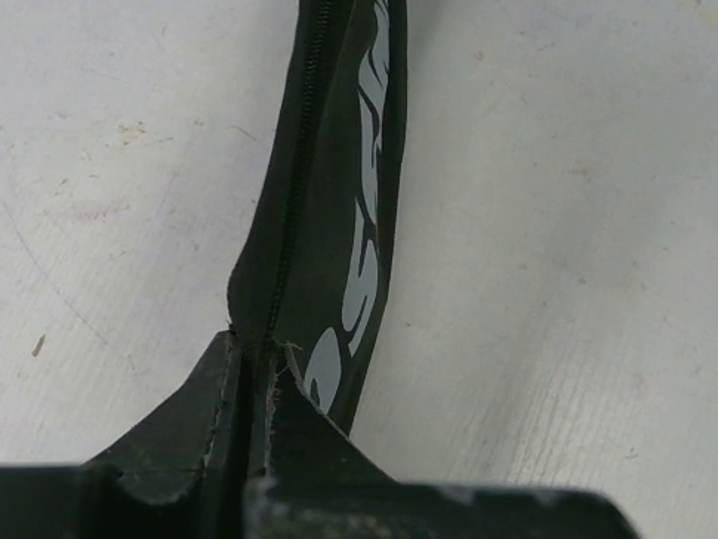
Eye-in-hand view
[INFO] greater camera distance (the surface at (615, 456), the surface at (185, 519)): the surface at (615, 456)
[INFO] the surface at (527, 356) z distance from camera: 313 mm
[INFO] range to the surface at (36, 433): 315 mm
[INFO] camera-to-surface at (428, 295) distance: 318 mm
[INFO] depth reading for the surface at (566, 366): 312 mm
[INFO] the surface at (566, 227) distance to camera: 320 mm
